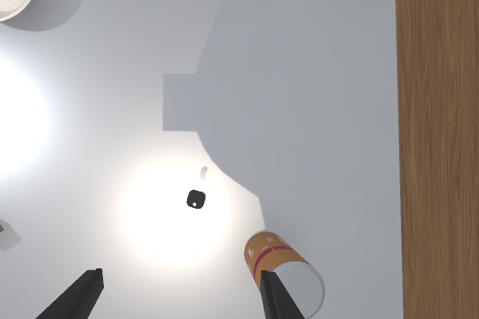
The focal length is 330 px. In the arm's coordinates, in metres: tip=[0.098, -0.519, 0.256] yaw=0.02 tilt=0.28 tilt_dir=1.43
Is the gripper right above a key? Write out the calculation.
Key: at (197, 192)
Where the gripper would land: (195, 194)
Error right in the picture ~ 0.002 m
Error up in the picture ~ 0.002 m
Picture right, in the arm's axes = (cos(yaw), sin(yaw)) = (cos(0.02), sin(0.02)) = (1.000, 0.020)
Picture up, in the arm's axes = (-sin(yaw), cos(yaw)) = (-0.020, 1.000)
Move = error right * picture right + error up * picture up = 0.002 * (1.000, 0.020) + 0.002 * (-0.020, 1.000) = (0.002, 0.002) m
New position = tip + move = (0.098, -0.519) + (0.002, 0.002) = (0.100, -0.517) m
Length of the move = sqrt(0.002**2 + 0.002**2) = 0.003 m
Lined up (within 0.02 m)? 0.003 < 0.02, so yes
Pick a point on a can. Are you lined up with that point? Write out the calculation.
Can: at (288, 270)
Where the gripper would land: (195, 194)
Error right in the picture ~ 0.079 m
Error up in the picture ~ -0.051 m
Picture right, in the arm's axes = (cos(yaw), sin(yaw)) = (cos(0.02), sin(0.02)) = (1.000, 0.020)
Picture up, in the arm's axes = (-sin(yaw), cos(yaw)) = (-0.020, 1.000)
Move = error right * picture right + error up * picture up = 0.079 * (1.000, 0.020) + (-0.051) * (-0.020, 1.000) = (0.080, -0.049) m
New position = tip + move = (0.098, -0.519) + (0.080, -0.049) = (0.178, -0.568) m
Length of the move = sqrt(0.080**2 + (-0.049)**2) = 0.094 m
Lined up (within 0.02 m)? 0.094 >= 0.02, so no
